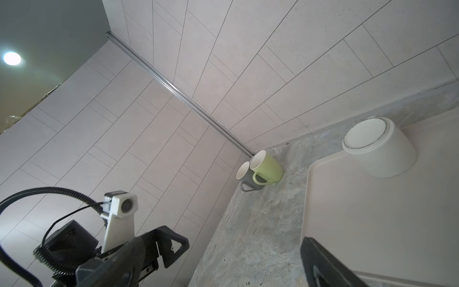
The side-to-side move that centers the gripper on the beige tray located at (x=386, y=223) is 282mm right.
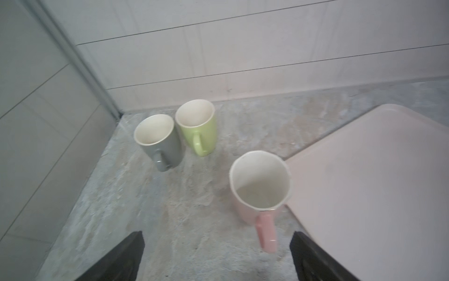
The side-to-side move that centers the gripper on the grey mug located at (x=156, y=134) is 136mm left.
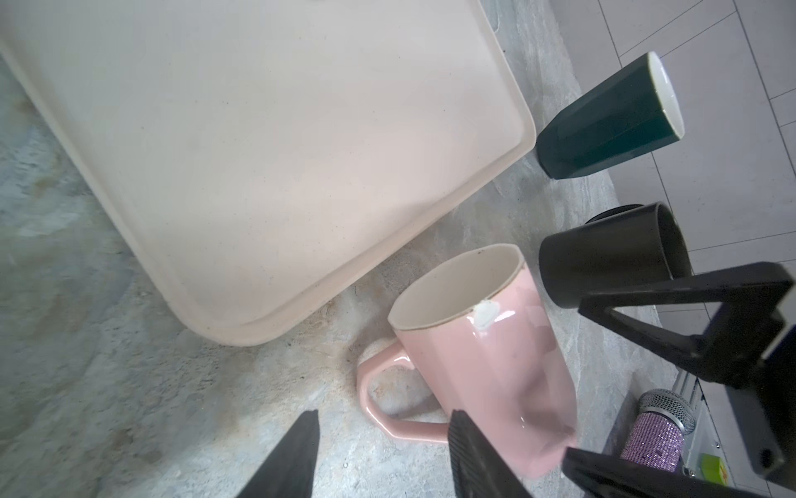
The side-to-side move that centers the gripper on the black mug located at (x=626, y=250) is 206mm right.
